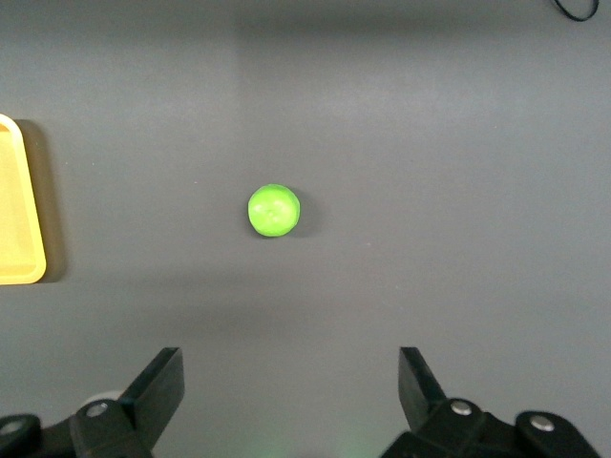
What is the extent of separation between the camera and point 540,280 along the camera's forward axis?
0.605 metres

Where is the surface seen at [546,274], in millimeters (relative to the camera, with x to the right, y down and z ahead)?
(392, 72, 603)

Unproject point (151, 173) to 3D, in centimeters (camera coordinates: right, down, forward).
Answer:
(-24.9, -9.1, 58.5)

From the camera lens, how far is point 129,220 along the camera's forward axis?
601 mm

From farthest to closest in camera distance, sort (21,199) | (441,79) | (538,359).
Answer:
1. (538,359)
2. (21,199)
3. (441,79)

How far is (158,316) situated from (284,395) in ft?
0.858

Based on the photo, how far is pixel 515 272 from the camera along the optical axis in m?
0.603

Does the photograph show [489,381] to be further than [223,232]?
Yes

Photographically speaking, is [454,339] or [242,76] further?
[454,339]

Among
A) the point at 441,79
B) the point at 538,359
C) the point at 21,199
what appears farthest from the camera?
the point at 538,359

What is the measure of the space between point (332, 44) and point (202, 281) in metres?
0.426

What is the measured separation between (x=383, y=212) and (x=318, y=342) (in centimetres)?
24.8

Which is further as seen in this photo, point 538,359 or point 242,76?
point 538,359

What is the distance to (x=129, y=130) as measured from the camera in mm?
572

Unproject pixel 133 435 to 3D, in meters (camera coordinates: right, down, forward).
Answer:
(-0.043, 0.051, 0.091)

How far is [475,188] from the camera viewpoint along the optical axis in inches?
22.76

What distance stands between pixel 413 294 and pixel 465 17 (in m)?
0.427

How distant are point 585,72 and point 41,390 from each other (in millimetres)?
1044

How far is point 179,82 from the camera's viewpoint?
55.7cm

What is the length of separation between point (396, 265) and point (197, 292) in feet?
1.101

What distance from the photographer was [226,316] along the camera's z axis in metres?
0.629

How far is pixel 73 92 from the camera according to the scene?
0.563 metres

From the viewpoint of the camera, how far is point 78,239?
60.8 centimetres
